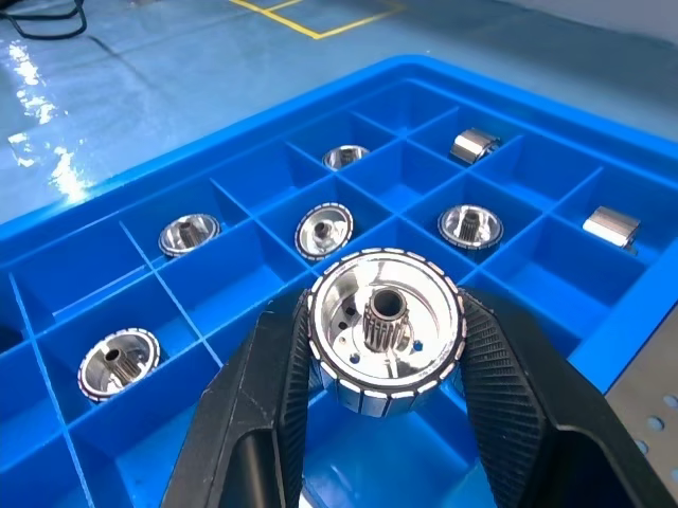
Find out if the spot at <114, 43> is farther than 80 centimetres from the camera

no

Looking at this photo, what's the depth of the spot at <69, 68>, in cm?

approximately 54.3 centimetres

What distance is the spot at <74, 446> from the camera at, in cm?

approximately 14.3 centimetres

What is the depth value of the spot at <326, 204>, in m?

approximately 0.230 metres

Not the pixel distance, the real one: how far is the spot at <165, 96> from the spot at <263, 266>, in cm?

approximately 32.0 centimetres

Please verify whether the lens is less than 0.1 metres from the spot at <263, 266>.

no

